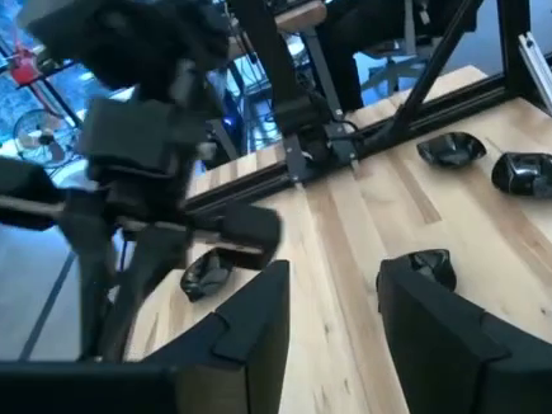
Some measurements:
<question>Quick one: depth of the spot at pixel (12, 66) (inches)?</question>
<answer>About 162.1 inches.</answer>
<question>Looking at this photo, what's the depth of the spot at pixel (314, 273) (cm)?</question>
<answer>Around 57.0 centimeters.</answer>
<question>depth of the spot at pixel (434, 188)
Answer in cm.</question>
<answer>Around 60.0 centimeters.</answer>
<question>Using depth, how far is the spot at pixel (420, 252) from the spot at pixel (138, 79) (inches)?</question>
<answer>14.4 inches</answer>
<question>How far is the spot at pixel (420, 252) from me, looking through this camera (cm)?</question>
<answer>Roughly 48.7 centimeters from the viewpoint.</answer>
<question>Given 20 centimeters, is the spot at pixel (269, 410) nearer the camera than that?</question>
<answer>yes</answer>
